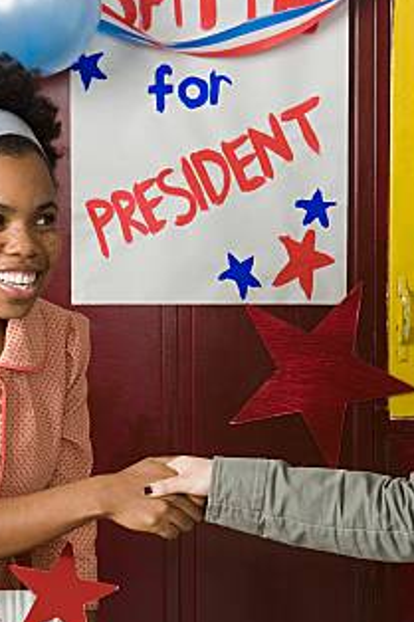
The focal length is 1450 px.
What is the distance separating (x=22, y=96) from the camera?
2409mm

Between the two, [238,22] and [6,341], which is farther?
[238,22]

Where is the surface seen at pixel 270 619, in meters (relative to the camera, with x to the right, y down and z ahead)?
(0.16, 0.75, 3.53)

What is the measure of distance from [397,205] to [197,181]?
48 centimetres

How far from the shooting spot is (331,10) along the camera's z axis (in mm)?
3480

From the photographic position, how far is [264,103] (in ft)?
11.4

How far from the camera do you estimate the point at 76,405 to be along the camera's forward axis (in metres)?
2.40

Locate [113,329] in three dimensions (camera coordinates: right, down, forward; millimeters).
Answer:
(-224, 45, 3477)

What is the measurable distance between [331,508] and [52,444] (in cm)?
46

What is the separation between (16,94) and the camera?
2.40 meters

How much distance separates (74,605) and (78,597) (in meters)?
0.01

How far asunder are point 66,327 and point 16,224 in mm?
239

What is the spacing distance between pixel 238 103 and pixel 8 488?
149 cm

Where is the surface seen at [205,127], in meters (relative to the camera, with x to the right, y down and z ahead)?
(-0.01, -0.43, 3.46)

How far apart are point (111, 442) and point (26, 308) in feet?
4.12

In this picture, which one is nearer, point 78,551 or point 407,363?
point 78,551

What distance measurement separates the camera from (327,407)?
9.94 ft

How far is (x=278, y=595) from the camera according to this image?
353 cm

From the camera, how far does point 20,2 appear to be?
2.94m

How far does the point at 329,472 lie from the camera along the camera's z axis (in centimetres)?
224

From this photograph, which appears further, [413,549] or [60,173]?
[60,173]
